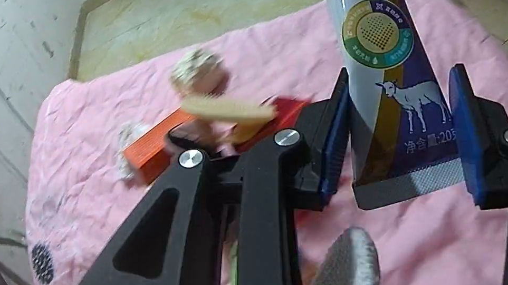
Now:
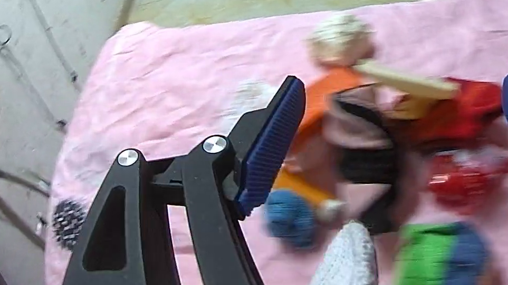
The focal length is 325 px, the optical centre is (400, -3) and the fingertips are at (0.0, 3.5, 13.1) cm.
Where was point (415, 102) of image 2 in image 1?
[240, 128]
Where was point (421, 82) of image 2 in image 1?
[229, 112]
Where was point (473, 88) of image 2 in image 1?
[295, 107]
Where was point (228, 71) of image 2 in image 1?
[121, 115]
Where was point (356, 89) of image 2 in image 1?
[182, 124]
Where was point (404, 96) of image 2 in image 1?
[234, 122]
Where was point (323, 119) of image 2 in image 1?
[163, 153]
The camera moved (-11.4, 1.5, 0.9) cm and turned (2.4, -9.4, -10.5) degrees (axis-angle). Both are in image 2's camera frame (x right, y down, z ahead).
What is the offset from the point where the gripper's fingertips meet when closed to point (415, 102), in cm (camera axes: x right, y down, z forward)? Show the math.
Same point in image 1: (240, 128)
Lens distortion: too large to triangulate
Depth ≈ 21.9 cm
Right of the camera ≈ 1.0 cm
Down from the camera ≈ 7.4 cm
From the fingertips = (right, down, depth) − fingertips = (1.0, 7.4, 21.9) − (0.0, 3.5, 13.1) = (1.0, 3.9, 8.8) cm
Between the fingers? no
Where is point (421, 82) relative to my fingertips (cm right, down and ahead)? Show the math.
Same point in image 1: (229, 112)
Lens distortion: too large to triangulate
Depth ≈ 19.5 cm
Right of the camera ≈ 1.3 cm
Down from the camera ≈ 5.3 cm
From the fingertips = (right, down, depth) − fingertips = (1.3, 5.3, 19.5) − (0.0, 3.5, 13.1) = (1.3, 1.8, 6.4) cm
Between the fingers? no
